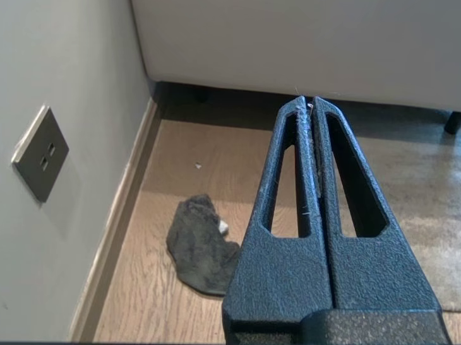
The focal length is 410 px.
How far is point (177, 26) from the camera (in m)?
0.770
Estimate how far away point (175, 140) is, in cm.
97.0
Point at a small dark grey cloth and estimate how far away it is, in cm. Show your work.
Location: (204, 255)
Edge pixels: (175, 264), (222, 236)
Apparent size = √((222 − 175)² + (264 − 236)²) = 55 px
Actual size ≈ 9.8 cm
Distance = focal length × actual size / apparent size = 410 × 9.8 / 55 = 73.1 cm
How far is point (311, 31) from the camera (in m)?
0.765
